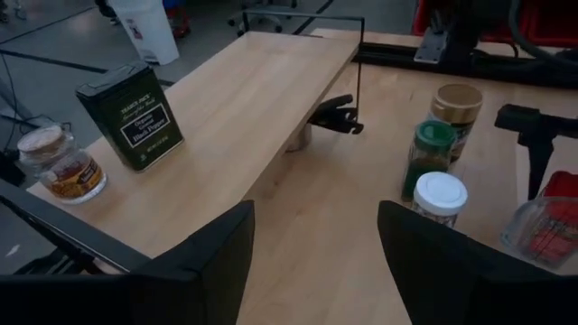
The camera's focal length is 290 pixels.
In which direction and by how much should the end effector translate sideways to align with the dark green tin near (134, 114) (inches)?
left by 5.6 inches

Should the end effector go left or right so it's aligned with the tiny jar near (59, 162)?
left

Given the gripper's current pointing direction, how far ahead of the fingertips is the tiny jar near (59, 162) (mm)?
around 121 millimeters

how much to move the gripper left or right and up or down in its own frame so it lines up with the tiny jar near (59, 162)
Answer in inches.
left by 7.7 inches, then down by 0.9 inches

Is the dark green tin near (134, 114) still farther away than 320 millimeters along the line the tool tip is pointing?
no

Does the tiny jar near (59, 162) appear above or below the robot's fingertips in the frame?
above

